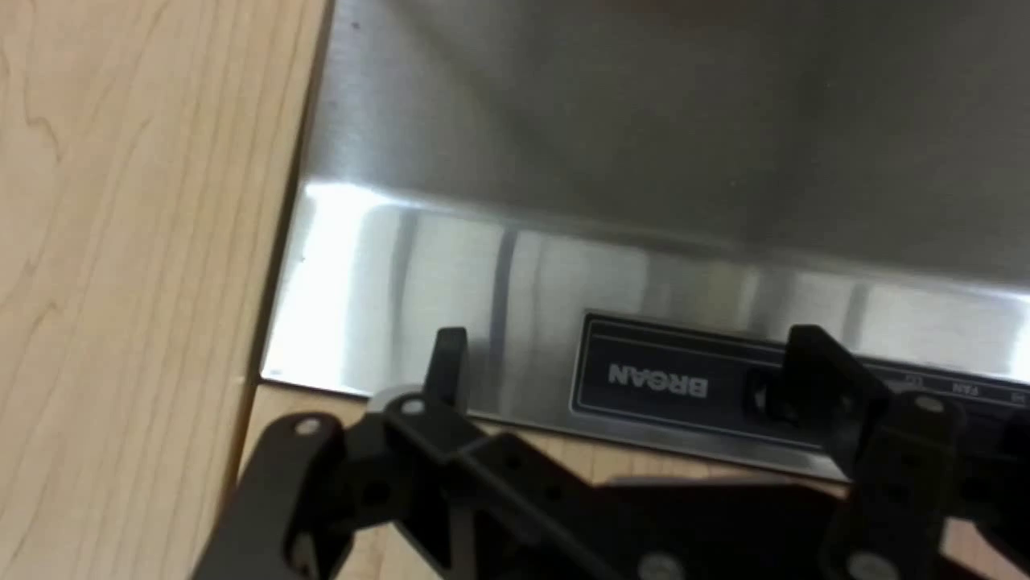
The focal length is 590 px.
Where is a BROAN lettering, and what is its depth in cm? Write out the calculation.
Location: (685, 385)
Edges: (608, 372), (707, 389)
Apparent size = sqrt((707 - 608)^2 + (389 - 372)^2) = 100 px
Real size: about 3.0 cm
Distance = focal length * real size / apparent size = 590 * 3.0 / 100 = 17.7 cm
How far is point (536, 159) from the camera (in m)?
0.184
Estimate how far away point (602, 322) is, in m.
0.179
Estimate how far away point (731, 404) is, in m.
0.174
